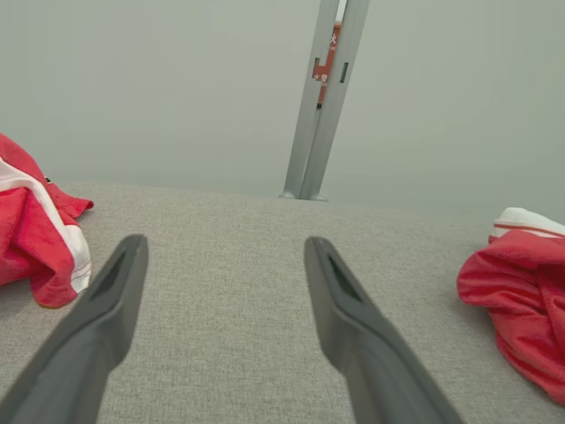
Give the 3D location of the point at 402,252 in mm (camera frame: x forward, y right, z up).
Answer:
(409, 114, -40)

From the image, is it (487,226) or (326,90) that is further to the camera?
(326,90)

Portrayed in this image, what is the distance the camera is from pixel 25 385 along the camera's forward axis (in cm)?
5.7

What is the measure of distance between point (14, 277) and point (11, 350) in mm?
51

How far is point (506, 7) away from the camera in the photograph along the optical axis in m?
0.74

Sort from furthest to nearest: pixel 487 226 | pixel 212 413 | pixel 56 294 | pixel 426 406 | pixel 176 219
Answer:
1. pixel 487 226
2. pixel 176 219
3. pixel 56 294
4. pixel 212 413
5. pixel 426 406

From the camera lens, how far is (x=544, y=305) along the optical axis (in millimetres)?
292

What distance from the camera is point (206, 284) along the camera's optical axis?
30.2 cm

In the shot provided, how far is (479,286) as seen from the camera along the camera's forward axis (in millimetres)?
315

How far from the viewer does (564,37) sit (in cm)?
78.2

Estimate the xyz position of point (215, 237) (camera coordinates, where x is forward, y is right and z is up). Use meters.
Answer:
(0.366, -0.063, -0.024)

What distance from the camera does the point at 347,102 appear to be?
0.76 m

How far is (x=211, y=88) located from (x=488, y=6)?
0.49m

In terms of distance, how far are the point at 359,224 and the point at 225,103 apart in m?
0.38

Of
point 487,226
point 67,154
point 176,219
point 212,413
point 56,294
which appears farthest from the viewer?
point 67,154

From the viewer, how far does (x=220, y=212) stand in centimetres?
41.8

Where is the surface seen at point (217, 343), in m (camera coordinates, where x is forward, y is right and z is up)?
(0.254, -0.043, -0.087)

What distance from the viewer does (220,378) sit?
0.23 meters

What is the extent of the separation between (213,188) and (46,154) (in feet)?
1.08

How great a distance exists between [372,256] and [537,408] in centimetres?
16.5

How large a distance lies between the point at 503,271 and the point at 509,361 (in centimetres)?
6.2

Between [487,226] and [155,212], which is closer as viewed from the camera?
[155,212]
